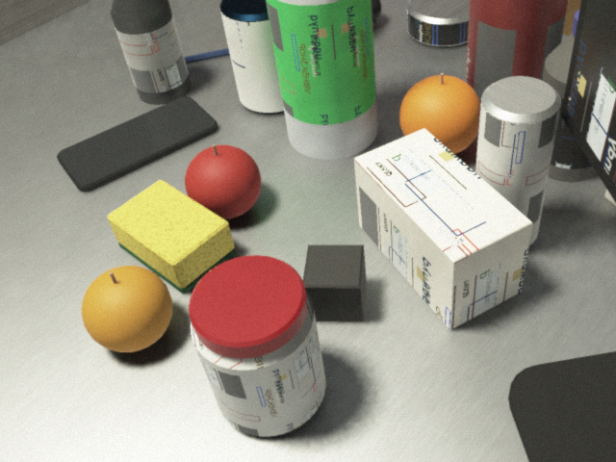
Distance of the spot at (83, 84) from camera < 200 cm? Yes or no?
Yes.
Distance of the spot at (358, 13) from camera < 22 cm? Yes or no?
No.
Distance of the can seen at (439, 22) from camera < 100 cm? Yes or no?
Yes.
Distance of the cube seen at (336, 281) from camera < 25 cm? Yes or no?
No.
